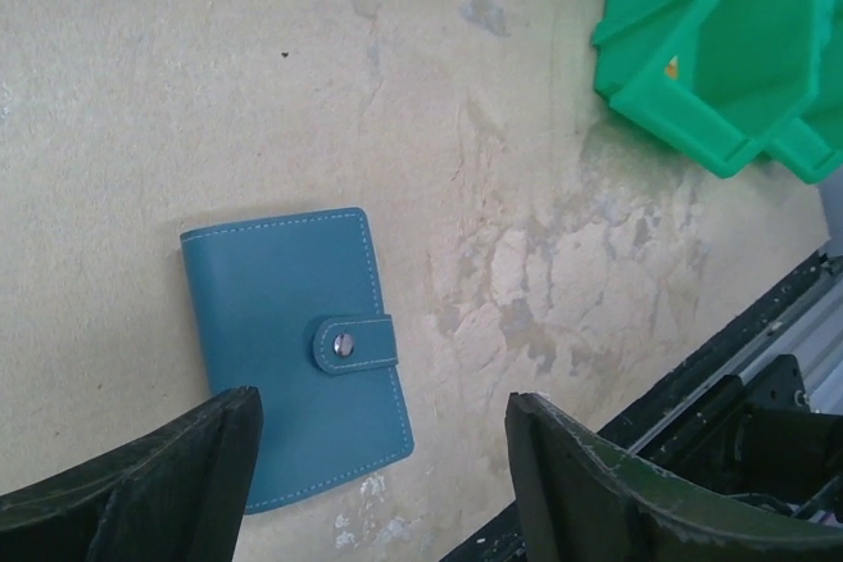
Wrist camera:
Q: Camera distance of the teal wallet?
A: Its depth is about 8.1 inches.
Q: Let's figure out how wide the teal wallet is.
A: Probably around 2.9 inches.
